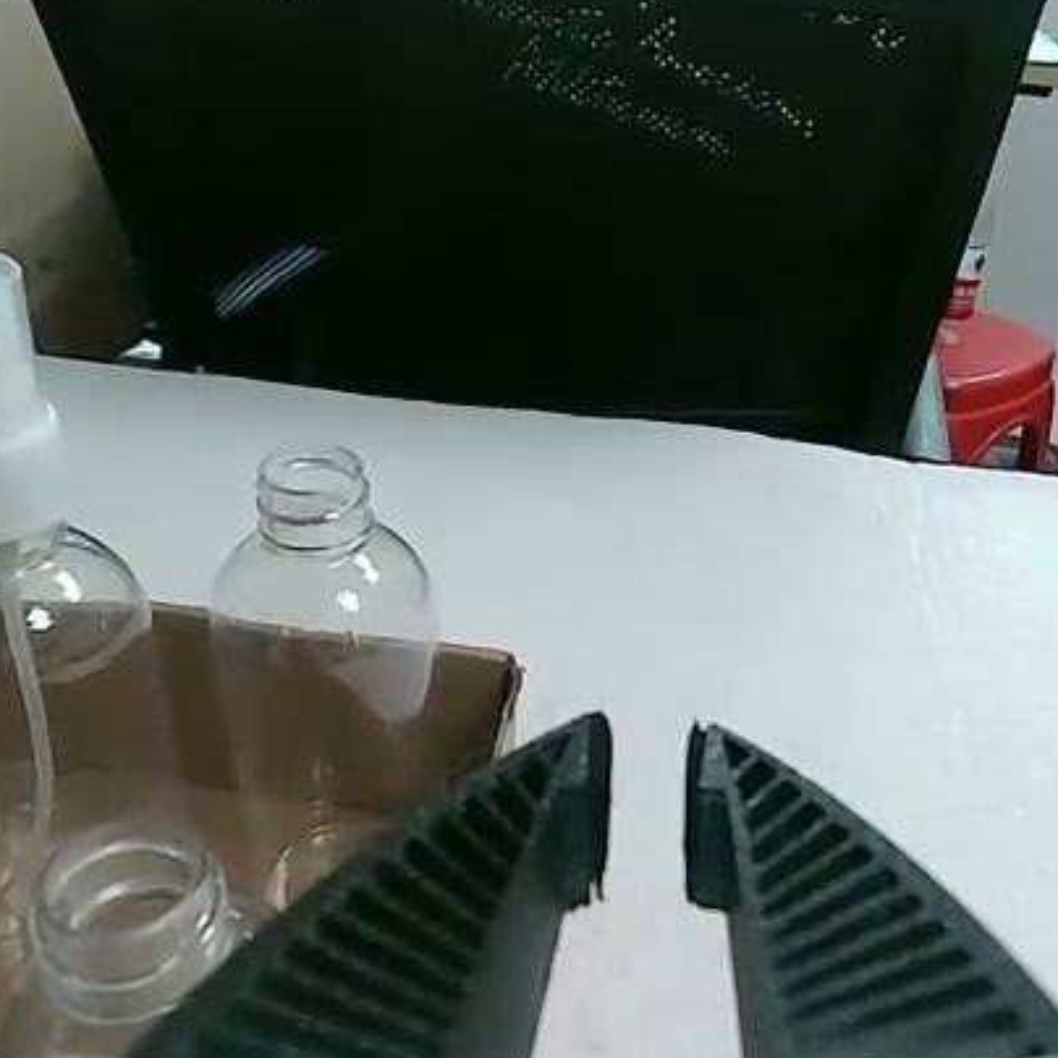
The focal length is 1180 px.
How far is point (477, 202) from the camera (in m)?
0.60
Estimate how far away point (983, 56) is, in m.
0.51
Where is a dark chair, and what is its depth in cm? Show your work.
Pixel: (606, 174)
Endpoints: (113, 196), (980, 196)
Apparent size = 980 - 113 = 867 px
True size ≈ 45.2 cm
Distance from the camera = focal length * true size / apparent size = 1180 * 45.2 / 867 = 61.5 cm
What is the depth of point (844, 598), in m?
0.41
